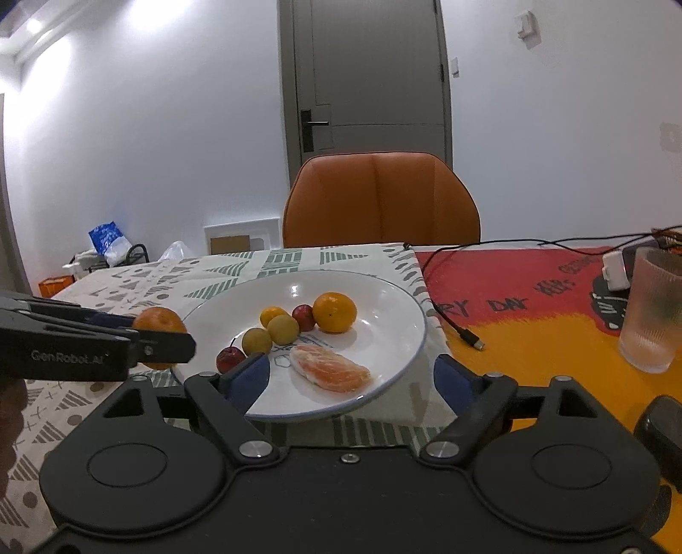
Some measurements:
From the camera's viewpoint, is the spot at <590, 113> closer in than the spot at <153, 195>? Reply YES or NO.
YES.
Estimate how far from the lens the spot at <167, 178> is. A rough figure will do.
1.57m.
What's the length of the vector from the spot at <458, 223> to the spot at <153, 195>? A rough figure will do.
1.73m.
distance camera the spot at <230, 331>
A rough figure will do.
0.28m.
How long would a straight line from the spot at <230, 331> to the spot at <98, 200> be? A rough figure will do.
2.10m.
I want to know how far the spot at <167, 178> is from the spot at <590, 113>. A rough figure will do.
1.96m.
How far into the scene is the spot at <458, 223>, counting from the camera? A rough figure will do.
0.73m.
